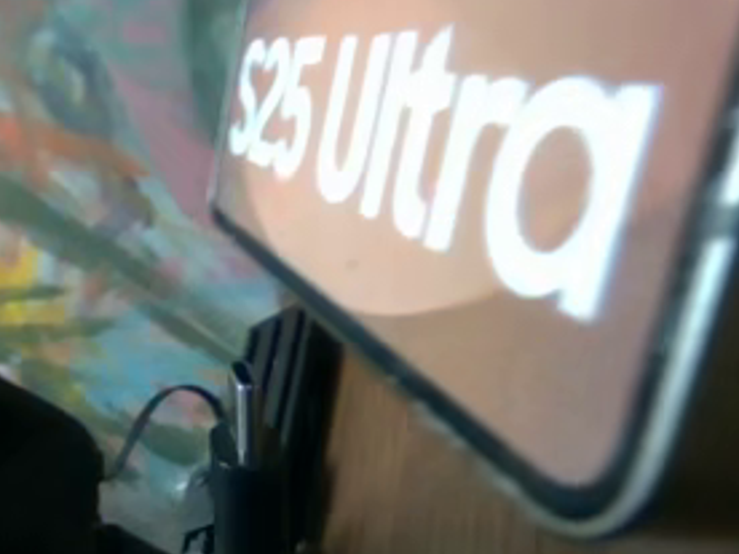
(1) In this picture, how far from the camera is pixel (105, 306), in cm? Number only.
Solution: 115.1
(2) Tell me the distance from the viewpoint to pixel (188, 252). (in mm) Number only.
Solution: 1053
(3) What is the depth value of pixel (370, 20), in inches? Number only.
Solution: 2.6
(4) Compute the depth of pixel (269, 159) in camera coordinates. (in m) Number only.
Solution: 0.087
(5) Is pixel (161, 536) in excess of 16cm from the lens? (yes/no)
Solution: Yes.
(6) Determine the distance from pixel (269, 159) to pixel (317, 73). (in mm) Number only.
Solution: 13
